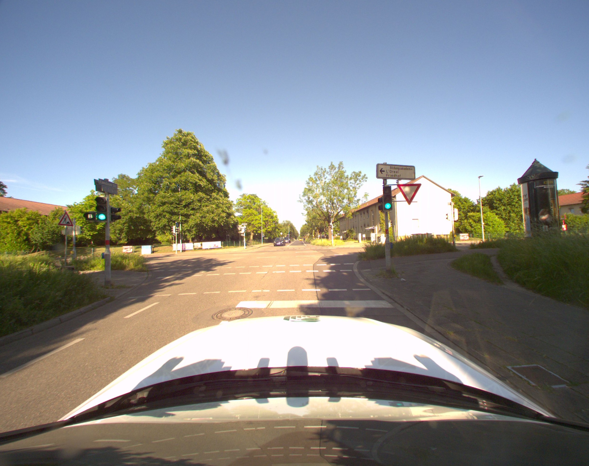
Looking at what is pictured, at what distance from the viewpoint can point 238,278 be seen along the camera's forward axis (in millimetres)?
8184

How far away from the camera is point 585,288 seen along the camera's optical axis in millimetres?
4086

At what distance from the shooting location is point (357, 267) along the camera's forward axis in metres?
10.0

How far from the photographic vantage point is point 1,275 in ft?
16.7

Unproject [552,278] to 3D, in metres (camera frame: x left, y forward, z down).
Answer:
(-5.54, 4.81, 1.00)

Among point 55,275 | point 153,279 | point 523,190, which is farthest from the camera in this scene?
point 523,190

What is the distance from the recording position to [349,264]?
35.5 feet

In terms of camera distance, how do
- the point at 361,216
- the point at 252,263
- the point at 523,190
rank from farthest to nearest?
the point at 361,216
the point at 523,190
the point at 252,263

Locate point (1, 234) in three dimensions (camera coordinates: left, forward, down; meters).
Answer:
(37.27, 27.69, 0.33)

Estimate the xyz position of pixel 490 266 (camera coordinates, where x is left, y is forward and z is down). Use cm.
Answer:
(-648, 744, 114)

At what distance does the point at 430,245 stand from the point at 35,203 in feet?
222

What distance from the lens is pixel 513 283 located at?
18.7 feet

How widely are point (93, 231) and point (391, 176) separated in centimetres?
3861

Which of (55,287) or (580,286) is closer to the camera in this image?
(580,286)

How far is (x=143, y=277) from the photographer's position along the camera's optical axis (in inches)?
382

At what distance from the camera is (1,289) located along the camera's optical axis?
4.21 meters

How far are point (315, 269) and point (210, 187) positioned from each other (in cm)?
2664

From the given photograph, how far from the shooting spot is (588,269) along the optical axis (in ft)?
13.3

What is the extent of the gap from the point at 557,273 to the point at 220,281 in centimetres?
883

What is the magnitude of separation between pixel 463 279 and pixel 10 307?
10.2 meters

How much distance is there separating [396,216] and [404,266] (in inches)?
1129

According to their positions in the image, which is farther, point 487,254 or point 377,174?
point 487,254
